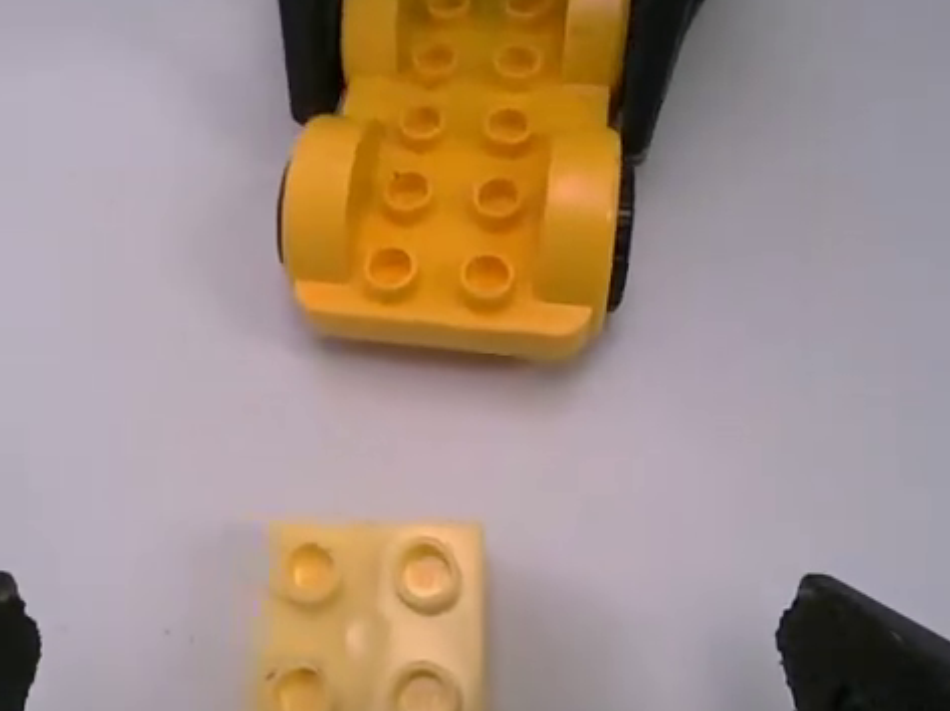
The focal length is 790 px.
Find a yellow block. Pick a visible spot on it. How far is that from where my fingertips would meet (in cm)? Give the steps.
Where the fingertips would meet: pixel (402, 619), depth ≈ 9.5 cm
Yellow block: pixel (370, 663), depth ≈ 10.5 cm
Ahead = object depth - fingertip depth = 10.5 - 9.5 = 1.0 cm
Right of the fingertips ≈ -0.4 cm
Down from the fingertips ≈ 1.0 cm
Distance = √(ahead² + right² + down²) = √(1.0² + (-0.4)² + 1.0²) = 1.5 cm
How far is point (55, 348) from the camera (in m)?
0.158
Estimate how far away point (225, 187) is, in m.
0.172
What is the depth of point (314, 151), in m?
0.134
